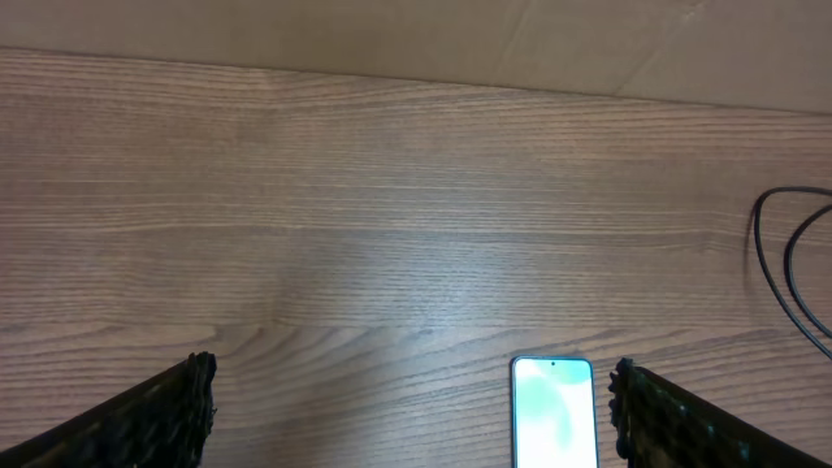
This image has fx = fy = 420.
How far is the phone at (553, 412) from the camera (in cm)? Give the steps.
Real size ≈ 7.4 cm
Opposite edges: (512, 412), (593, 412)
Size in the image = 593 − 512 = 81 px
Distance = focal length × real size ÷ size in the image = 420 × 7.4 ÷ 81 = 38.4 cm
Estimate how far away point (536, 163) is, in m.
0.44
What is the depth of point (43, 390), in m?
0.33
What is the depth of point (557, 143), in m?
0.45
